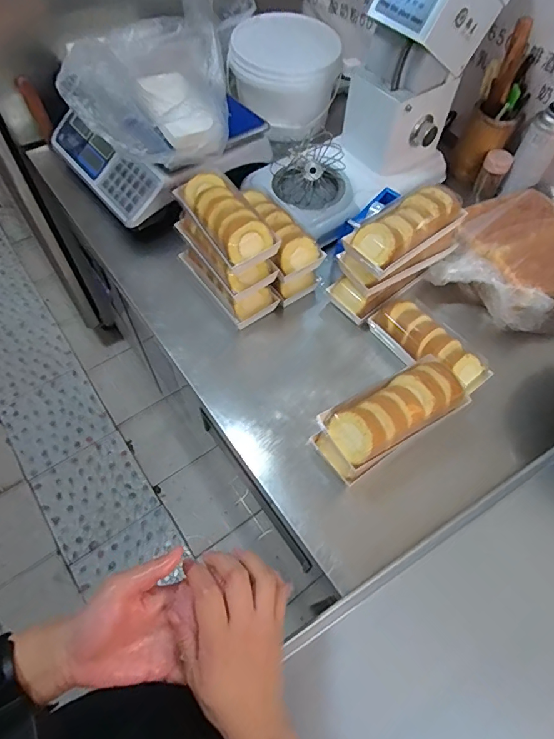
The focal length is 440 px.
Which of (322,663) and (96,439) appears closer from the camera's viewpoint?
(322,663)

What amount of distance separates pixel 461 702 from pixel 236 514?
874 millimetres

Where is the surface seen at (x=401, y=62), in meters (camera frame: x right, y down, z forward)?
(0.205, -0.505, 0.723)

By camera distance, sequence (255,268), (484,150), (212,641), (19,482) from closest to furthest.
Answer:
1. (212,641)
2. (255,268)
3. (484,150)
4. (19,482)

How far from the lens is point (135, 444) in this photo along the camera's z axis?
142.9cm

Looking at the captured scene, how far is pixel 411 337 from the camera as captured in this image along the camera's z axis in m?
0.680

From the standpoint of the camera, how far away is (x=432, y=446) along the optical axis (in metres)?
0.641

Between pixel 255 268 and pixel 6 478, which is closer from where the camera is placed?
pixel 255 268

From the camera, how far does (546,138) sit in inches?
30.81

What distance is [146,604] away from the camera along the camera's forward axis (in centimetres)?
35.6

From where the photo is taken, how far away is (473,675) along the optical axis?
54.6 centimetres

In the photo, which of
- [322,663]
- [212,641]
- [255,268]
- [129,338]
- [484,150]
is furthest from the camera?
[129,338]

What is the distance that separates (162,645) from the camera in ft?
1.201

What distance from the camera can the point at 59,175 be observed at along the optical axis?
1.004 meters

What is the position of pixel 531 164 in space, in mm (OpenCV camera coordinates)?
(475, -382, 820)

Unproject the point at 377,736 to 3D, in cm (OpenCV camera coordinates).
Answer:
(11.2, 40.9, 49.0)

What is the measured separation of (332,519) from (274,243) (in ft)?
1.281

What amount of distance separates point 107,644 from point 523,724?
504 millimetres

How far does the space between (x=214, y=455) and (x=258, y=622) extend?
105.5cm

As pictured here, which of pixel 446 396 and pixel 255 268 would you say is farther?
pixel 255 268

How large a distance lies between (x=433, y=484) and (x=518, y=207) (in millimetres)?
491

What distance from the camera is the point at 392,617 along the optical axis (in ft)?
1.840

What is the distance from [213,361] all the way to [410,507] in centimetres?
36.9
